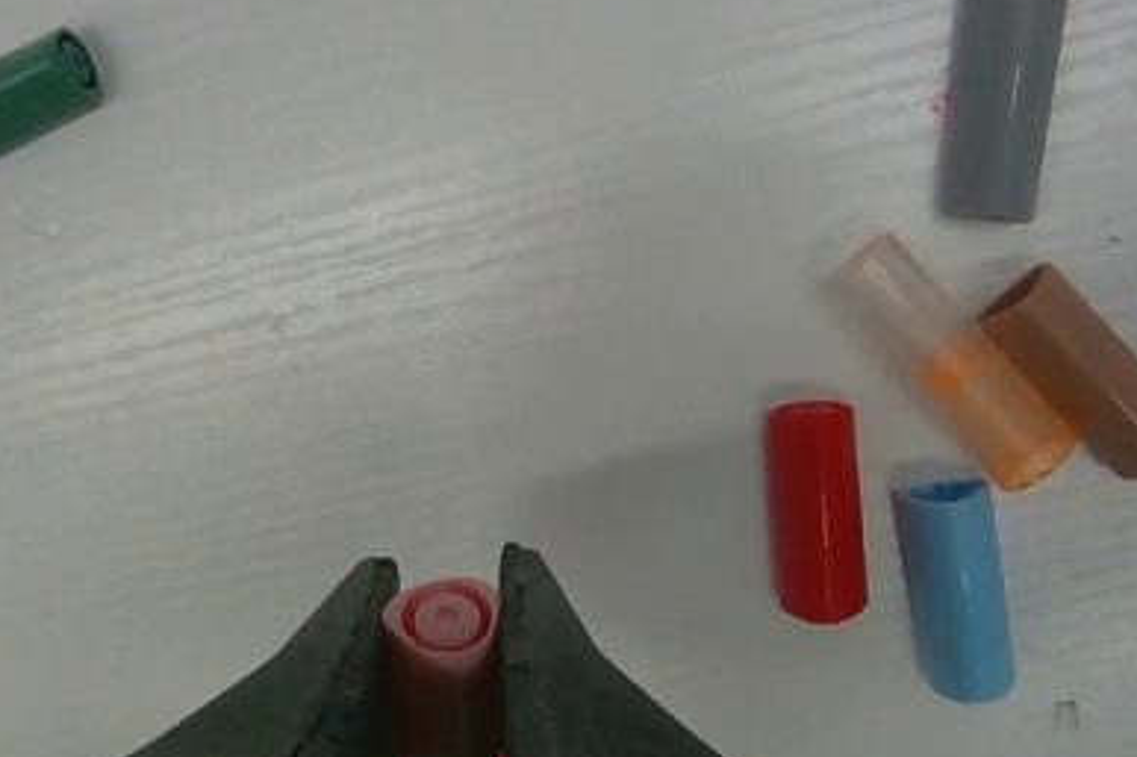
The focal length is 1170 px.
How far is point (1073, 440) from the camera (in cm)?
15.8
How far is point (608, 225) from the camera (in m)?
0.171
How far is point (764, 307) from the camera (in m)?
0.169
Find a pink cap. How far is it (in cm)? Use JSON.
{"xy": [443, 622], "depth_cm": 12.2}
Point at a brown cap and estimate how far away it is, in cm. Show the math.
Position in the image: (1038, 322)
Opposite edges: (1057, 408), (1127, 344)
Size in the image = sqrt((1127 - 1057)^2 + (408 - 344)^2) = 95 px
Physical size: about 1.2 cm
Depth = focal length * physical size / size in the image = 1170 * 1.2 / 95 = 14.8 cm
